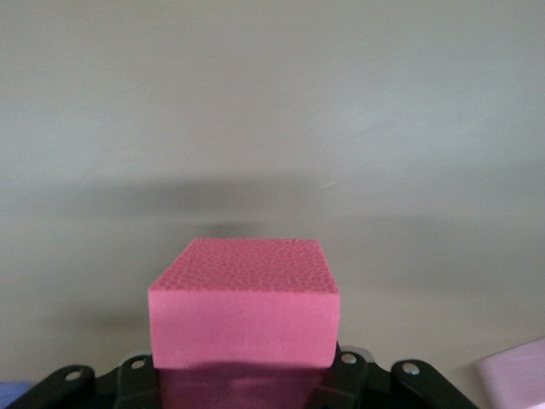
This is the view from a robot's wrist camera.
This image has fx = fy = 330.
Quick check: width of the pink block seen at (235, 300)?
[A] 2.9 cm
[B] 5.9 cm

B

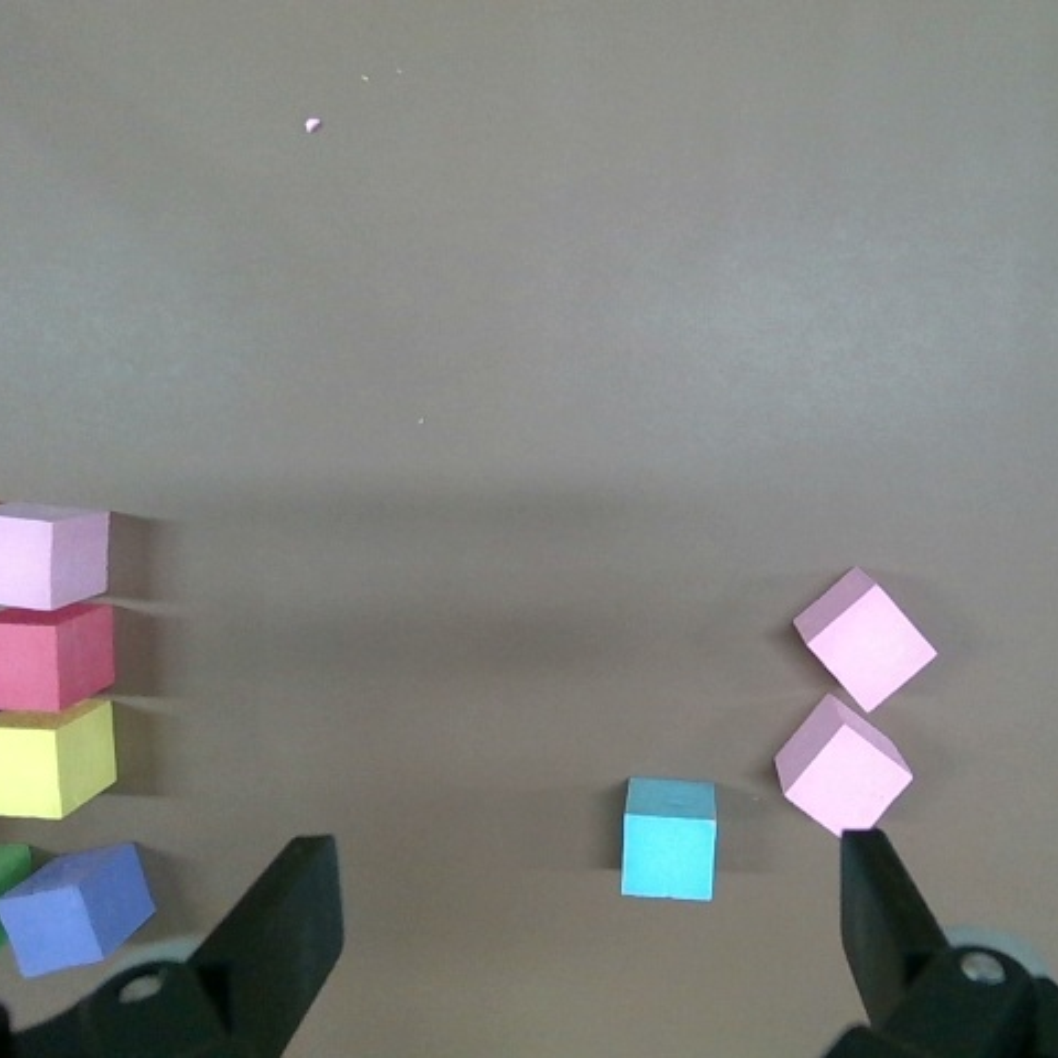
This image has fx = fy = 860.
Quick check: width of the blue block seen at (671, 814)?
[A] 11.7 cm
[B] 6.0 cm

B

